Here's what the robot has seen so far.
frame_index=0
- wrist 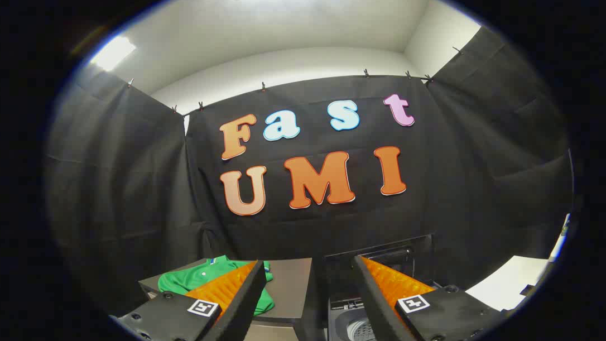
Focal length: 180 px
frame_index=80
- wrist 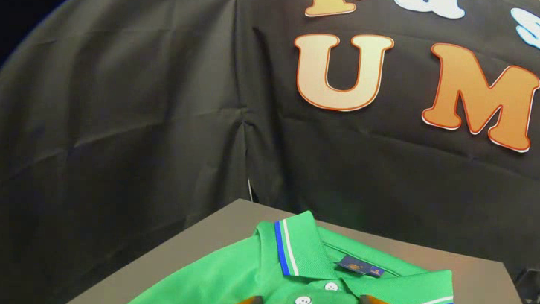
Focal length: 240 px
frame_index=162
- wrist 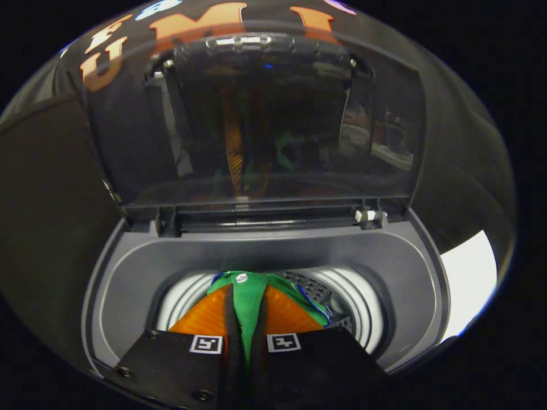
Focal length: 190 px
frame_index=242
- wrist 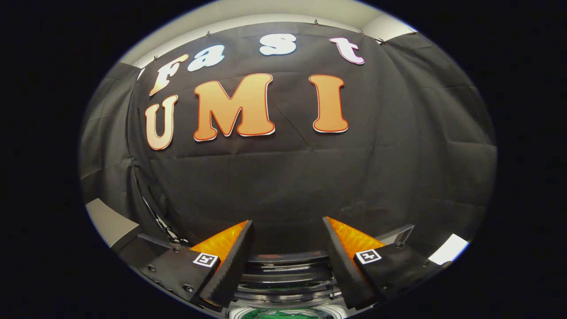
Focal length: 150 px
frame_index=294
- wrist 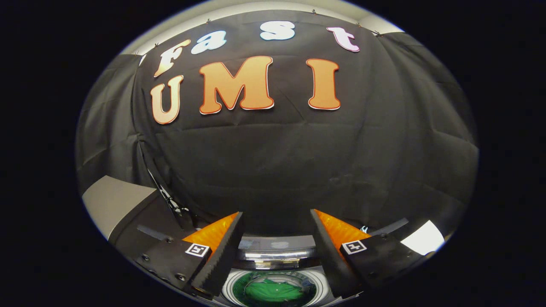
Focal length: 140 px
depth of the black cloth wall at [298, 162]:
73.0 centimeters
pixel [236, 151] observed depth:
73.3 centimeters
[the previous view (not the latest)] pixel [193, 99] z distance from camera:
56.6 centimeters
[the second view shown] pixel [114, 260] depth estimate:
64.1 centimeters
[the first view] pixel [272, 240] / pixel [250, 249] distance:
19.2 centimeters
